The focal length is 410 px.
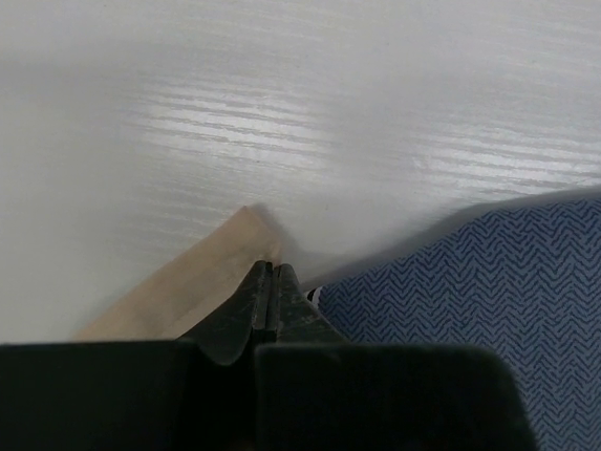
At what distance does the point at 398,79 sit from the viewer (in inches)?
4.94

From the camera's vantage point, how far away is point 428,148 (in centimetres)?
12.9

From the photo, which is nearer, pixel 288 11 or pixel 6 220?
pixel 288 11

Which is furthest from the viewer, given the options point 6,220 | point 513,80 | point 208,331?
point 6,220

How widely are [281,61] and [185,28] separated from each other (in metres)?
0.032

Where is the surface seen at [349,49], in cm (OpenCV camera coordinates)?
(1.5, -5.4, 12.6)

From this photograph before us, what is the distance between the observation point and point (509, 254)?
5.13 inches

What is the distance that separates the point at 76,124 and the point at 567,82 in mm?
157

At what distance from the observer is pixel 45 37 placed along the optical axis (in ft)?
0.440

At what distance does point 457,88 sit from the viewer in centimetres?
12.4

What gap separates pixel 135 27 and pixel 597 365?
0.603 ft

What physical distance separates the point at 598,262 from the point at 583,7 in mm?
75

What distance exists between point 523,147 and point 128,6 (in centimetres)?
13.1

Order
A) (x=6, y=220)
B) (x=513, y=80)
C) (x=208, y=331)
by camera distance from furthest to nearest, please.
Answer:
(x=6, y=220) > (x=513, y=80) > (x=208, y=331)

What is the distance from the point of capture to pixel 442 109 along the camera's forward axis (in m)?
0.126

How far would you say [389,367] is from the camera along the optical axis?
3.3cm

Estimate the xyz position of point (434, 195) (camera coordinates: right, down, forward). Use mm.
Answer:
(43, -9, 131)

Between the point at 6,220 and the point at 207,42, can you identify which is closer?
the point at 207,42

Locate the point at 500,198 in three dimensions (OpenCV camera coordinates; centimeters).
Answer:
(6.3, -0.8, 13.0)

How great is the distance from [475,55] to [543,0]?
23 millimetres

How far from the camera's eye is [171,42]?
129mm

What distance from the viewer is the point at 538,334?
13.3 cm
